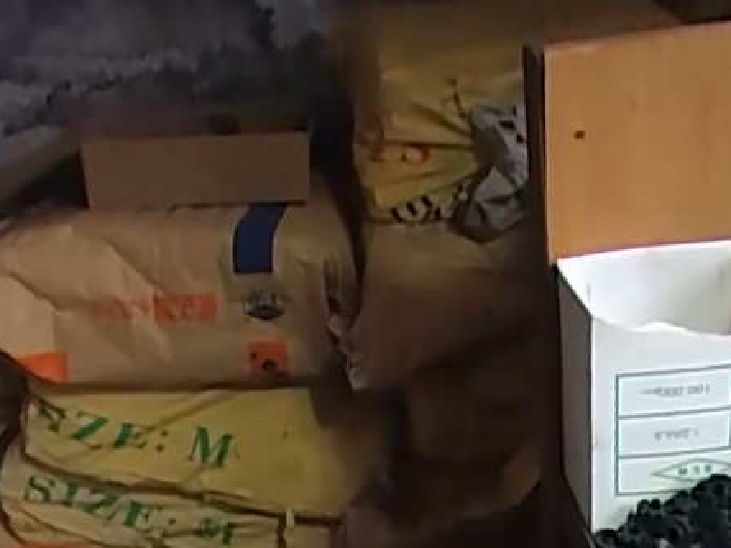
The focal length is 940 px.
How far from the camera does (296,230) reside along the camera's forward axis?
1051mm

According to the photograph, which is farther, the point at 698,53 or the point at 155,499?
the point at 155,499

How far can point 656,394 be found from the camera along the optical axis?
1.757 ft

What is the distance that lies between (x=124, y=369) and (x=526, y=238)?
471 millimetres

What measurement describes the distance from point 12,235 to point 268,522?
46.2 centimetres

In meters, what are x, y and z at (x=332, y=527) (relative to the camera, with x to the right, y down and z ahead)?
(-0.039, 0.304, 1.127)

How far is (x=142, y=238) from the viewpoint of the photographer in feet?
3.43

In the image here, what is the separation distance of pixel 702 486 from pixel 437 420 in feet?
1.82

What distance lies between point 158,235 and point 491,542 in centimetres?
53.8

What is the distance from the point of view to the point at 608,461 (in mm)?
552

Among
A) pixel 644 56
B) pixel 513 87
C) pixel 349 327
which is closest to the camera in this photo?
pixel 644 56

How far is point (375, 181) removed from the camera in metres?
1.11

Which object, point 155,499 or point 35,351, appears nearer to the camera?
point 35,351

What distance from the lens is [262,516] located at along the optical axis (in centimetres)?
115.6

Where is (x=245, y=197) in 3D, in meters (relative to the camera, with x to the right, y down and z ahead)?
(-0.147, -0.094, 1.150)

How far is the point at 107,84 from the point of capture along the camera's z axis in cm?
146.2

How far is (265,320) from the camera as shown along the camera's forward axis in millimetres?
1060

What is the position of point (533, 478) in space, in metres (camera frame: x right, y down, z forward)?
(0.191, 0.234, 1.089)

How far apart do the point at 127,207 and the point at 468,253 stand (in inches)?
15.69

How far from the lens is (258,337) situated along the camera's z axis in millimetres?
1064

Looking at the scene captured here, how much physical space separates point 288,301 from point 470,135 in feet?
0.87

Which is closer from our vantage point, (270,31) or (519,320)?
(519,320)

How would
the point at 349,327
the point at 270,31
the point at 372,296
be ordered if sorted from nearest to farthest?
the point at 349,327 < the point at 372,296 < the point at 270,31
